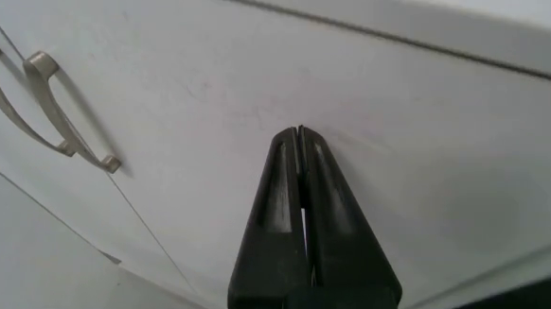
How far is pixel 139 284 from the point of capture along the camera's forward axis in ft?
2.75

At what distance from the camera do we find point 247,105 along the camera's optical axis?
0.536 ft

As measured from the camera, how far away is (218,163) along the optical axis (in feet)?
0.70

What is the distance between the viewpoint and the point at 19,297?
82.9 centimetres

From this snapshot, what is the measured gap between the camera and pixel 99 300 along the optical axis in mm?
823

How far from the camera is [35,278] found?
0.86 metres

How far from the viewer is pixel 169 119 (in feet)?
0.66

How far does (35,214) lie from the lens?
968 millimetres

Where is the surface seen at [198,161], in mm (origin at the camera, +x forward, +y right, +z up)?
(224, -56, -5)

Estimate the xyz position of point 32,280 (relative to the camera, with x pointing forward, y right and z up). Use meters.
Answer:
(0.857, -0.675, -0.350)

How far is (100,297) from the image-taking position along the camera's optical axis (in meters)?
0.83
